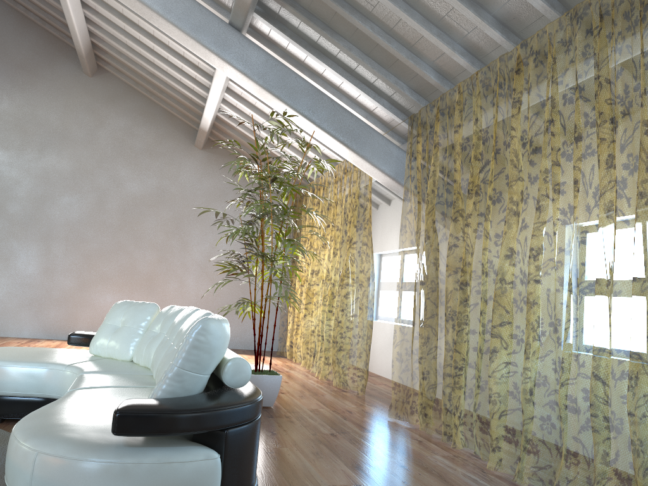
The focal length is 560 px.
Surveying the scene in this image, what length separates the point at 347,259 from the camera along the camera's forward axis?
21238 mm

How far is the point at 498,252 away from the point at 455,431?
624 centimetres

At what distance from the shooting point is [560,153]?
8459 millimetres

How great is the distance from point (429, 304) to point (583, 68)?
810 cm

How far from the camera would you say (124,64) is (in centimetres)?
829

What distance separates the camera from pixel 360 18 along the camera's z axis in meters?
4.27

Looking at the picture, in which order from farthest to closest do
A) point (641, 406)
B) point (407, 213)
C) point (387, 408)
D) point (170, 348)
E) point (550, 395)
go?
point (407, 213)
point (641, 406)
point (550, 395)
point (387, 408)
point (170, 348)

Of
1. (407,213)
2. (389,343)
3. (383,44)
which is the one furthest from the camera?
(407,213)

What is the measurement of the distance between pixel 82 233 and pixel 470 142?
6715mm

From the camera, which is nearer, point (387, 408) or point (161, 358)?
point (161, 358)

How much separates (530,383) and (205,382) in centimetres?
1089

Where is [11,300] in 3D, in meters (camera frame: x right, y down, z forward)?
(-4.60, 0.84, 8.26)

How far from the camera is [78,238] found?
858 cm

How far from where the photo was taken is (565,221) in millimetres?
8270

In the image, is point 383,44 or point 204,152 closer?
point 383,44

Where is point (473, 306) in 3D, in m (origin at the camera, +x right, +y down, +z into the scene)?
(2.56, 1.09, 9.64)

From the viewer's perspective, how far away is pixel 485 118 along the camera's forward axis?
9436mm

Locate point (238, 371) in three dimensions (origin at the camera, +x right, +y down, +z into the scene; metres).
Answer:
(-0.34, 0.52, 2.25)

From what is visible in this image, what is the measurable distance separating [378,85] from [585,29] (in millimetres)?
4513

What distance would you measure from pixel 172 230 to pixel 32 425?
720cm

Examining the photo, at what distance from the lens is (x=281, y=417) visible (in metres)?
4.23

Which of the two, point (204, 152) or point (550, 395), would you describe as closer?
point (550, 395)

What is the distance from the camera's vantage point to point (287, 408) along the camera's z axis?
458cm
